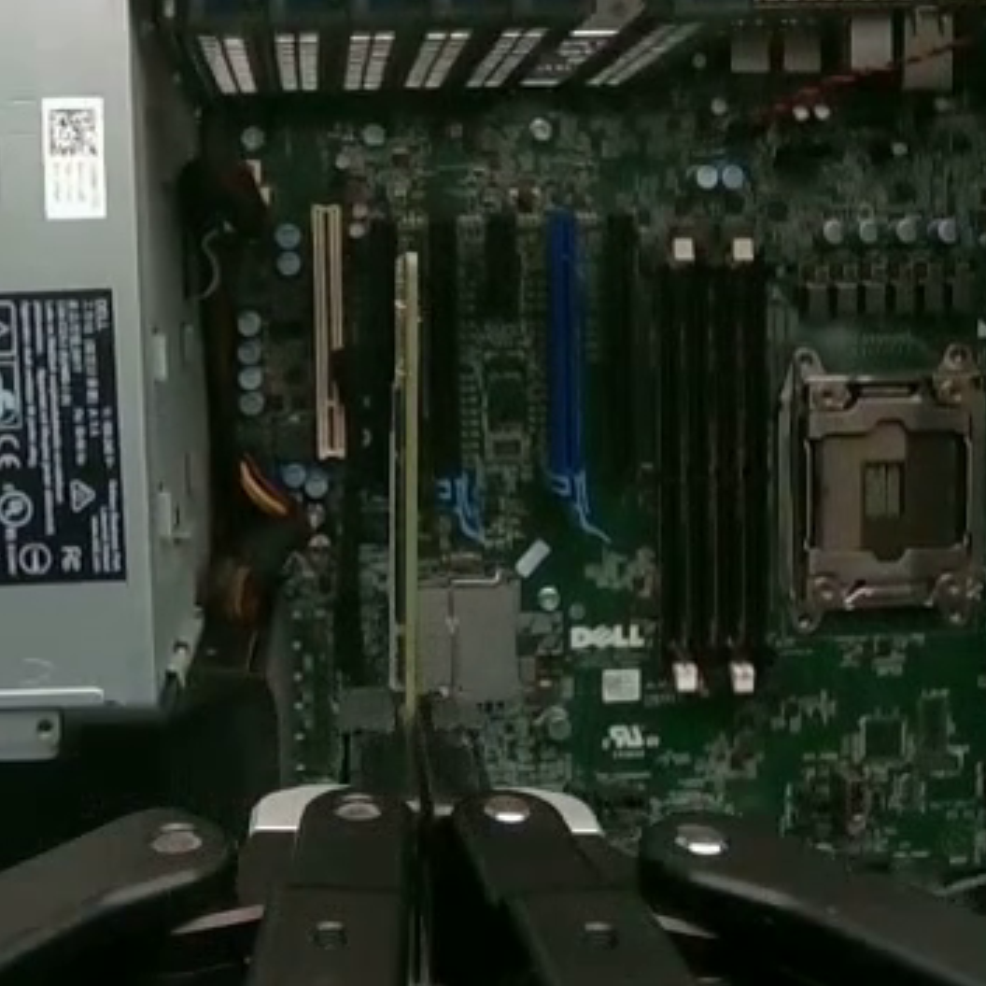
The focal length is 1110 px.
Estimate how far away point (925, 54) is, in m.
0.36
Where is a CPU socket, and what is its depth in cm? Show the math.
Pixel: (883, 455)
Edge pixels: (882, 377), (886, 610)
Span in pixels = √((886 − 882)² + (610 − 377)²) = 233 px
True span ≈ 8.4 cm
Distance from the camera = focal length × true span ÷ span in pixels = 1110 × 8.4 ÷ 233 = 40.0 cm
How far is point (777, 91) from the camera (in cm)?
38.4
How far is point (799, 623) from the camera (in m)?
0.40
